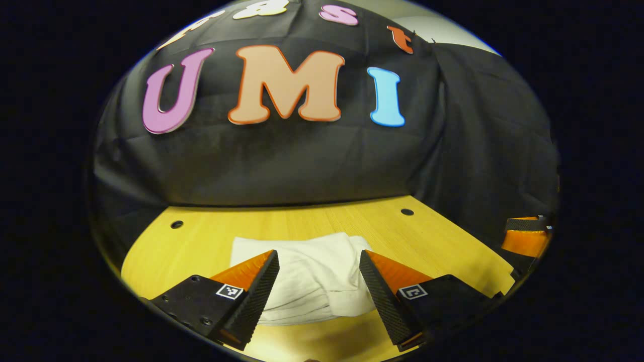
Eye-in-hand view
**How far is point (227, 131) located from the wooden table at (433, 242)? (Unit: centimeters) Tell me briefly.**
Looks like 72.5 centimeters.

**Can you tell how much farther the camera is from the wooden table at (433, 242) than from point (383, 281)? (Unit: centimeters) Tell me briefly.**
About 30.0 centimeters further away.

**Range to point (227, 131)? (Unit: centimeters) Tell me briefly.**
About 37.7 centimeters from the camera.

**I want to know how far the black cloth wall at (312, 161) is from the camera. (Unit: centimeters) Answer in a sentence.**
Its depth is about 50.4 centimeters.

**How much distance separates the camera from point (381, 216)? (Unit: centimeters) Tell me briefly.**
About 53.9 centimeters from the camera.

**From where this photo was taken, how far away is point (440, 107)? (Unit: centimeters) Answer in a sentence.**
It's 46.6 centimeters away.

